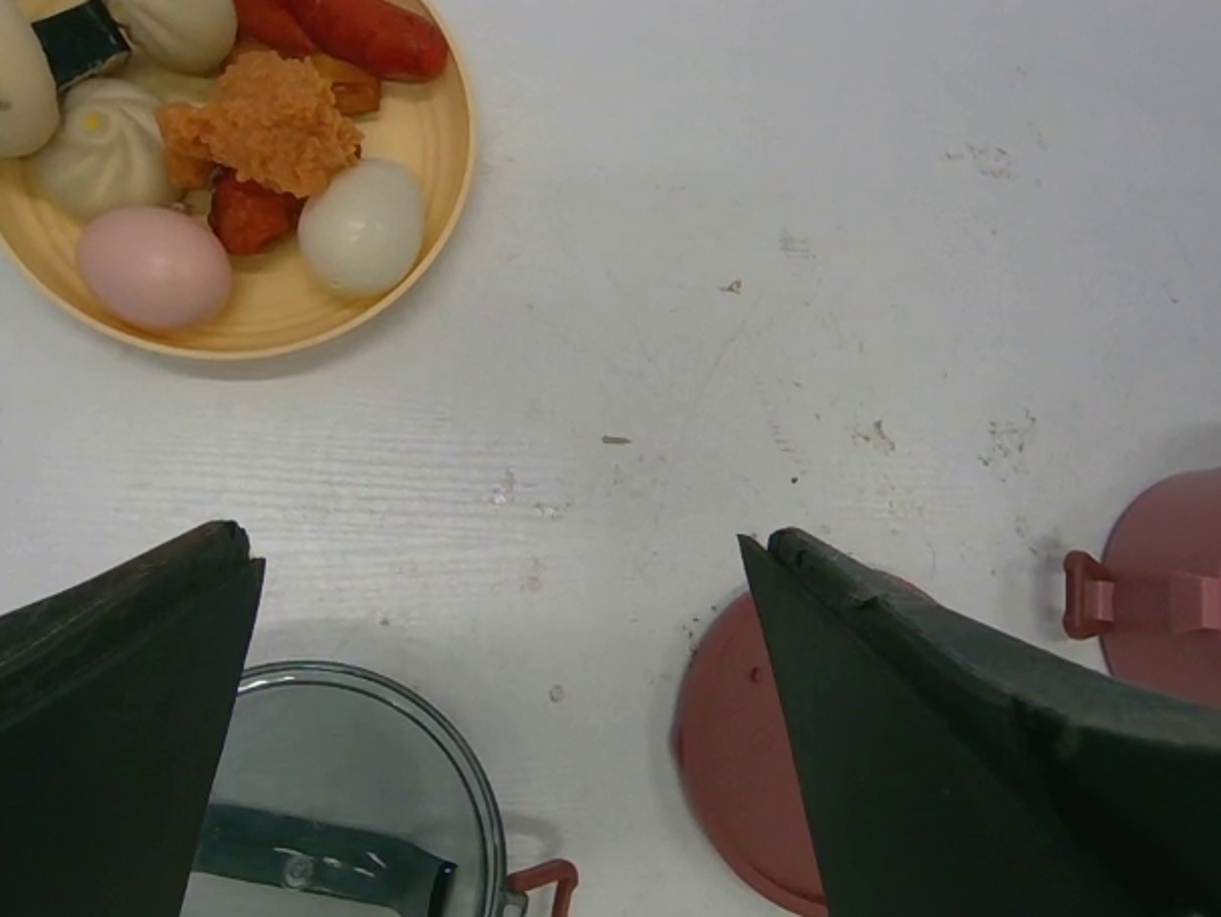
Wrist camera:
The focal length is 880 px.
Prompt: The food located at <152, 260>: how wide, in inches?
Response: I'd say 2.1 inches.

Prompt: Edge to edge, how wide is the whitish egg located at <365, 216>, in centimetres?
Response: Maybe 5.4 centimetres.

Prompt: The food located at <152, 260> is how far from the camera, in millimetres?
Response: Around 320 millimetres.

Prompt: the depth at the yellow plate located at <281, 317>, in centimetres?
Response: Maybe 35.9 centimetres.

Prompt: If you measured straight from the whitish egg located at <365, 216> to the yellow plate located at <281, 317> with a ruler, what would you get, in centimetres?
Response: Roughly 6.0 centimetres.

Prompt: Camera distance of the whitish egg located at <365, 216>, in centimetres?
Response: Maybe 33.0 centimetres.

